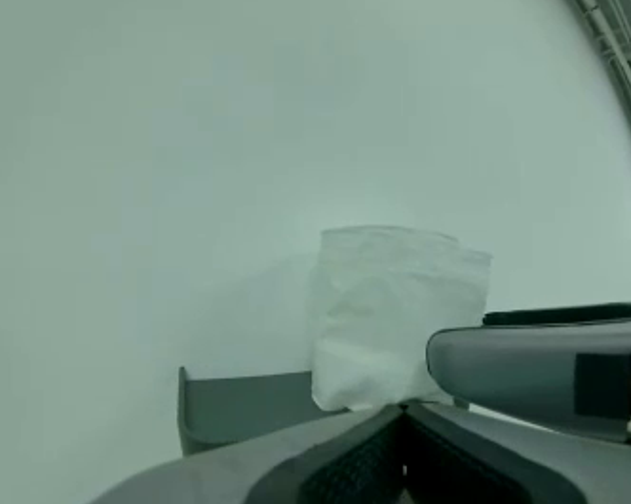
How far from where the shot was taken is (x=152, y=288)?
175 mm

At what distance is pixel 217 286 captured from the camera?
0.624 ft

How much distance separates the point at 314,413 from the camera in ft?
0.447

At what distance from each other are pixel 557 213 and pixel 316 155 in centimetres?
49.4

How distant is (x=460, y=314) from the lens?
13.1 cm

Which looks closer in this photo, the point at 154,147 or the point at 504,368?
the point at 504,368

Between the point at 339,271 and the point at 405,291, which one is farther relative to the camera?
the point at 339,271

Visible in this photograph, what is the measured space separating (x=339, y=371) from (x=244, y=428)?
0.055m

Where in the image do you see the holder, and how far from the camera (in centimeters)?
(244, 407), 13.9 centimeters

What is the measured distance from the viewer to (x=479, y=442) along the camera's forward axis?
0.060 metres

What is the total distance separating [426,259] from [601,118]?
4.182 ft

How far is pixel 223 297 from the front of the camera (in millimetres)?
191

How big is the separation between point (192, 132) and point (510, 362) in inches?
8.45

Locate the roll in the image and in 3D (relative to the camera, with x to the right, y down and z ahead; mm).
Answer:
[396, 314], at (39, 32, 136)

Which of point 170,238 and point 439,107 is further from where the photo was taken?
point 439,107

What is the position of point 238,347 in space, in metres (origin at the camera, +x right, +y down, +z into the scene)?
(-0.054, 0.063, 0.193)

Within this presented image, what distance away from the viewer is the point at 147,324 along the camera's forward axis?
0.172 m

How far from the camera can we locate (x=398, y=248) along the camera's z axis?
0.465ft

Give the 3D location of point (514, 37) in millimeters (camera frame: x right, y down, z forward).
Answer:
(348, -429, 391)
